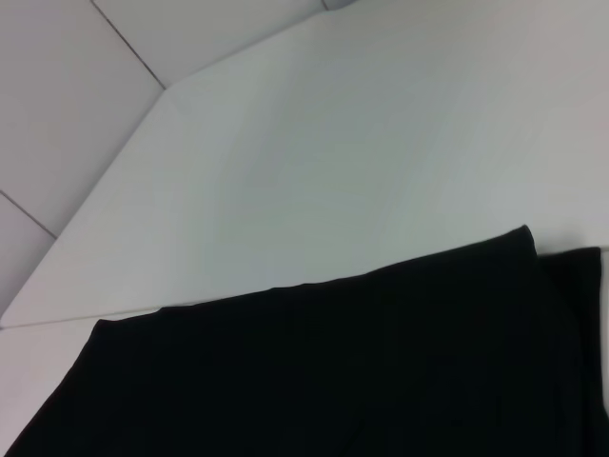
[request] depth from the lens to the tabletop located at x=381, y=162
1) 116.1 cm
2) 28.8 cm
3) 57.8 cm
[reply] 3)
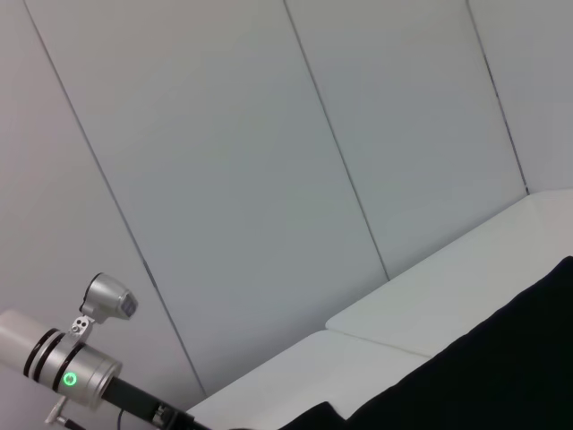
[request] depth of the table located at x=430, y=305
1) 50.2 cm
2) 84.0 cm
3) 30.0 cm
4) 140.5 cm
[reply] 2)
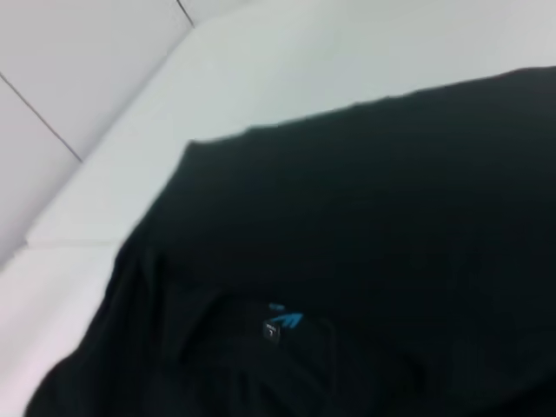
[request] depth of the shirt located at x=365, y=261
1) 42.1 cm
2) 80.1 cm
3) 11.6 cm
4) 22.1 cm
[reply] 1)
